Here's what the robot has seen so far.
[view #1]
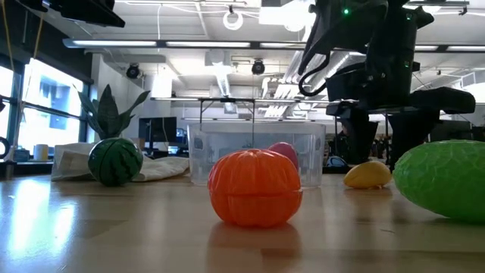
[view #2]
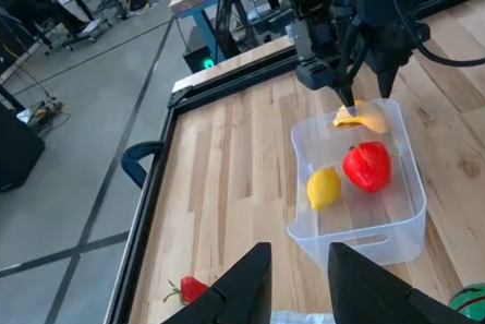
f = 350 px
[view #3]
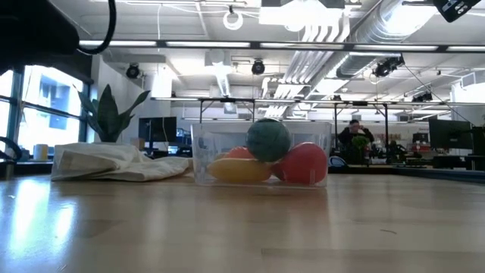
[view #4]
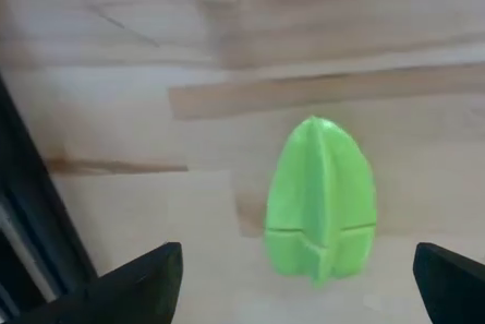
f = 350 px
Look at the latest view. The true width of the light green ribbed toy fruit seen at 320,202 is 5 cm.
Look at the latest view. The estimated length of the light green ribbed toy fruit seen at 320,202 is 7 cm.
